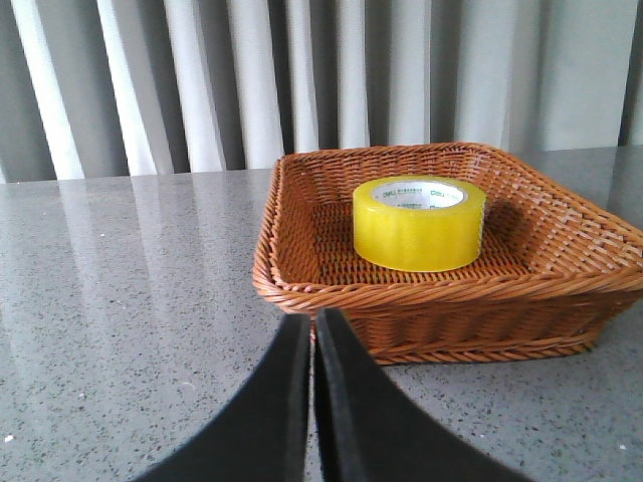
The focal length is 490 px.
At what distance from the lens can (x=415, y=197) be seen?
1.492ft

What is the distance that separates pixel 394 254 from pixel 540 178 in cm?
14.9

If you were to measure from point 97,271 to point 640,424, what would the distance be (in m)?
0.432

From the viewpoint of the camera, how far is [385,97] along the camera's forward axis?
758mm

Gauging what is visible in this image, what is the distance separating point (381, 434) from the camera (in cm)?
6.6

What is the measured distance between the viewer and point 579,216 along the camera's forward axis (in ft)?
1.194

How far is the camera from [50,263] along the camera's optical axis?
48.7 cm

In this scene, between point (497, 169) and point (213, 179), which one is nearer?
point (497, 169)

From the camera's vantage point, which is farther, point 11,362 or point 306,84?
point 306,84

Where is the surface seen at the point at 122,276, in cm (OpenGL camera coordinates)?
(-18.2, -5.3, -45.0)

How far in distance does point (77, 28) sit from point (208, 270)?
1.582 feet

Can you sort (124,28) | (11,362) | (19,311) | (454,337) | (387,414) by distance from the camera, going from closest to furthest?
(387,414) < (454,337) < (11,362) < (19,311) < (124,28)

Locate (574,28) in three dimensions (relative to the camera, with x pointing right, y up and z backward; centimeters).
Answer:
(36.4, 27.5, -71.8)

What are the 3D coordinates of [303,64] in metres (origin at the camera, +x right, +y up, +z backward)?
(-0.027, 0.226, -0.725)

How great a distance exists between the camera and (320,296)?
26.7cm

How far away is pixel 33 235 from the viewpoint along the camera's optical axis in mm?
559

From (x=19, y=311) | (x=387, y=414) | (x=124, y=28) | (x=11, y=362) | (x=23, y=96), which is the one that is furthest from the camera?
(x=23, y=96)

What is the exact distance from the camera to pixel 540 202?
1.365ft

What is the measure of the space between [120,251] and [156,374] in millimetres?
219

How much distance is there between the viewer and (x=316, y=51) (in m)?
0.732

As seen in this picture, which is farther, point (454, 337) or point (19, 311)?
point (19, 311)

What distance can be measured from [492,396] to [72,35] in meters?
0.721

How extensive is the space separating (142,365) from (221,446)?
293 millimetres
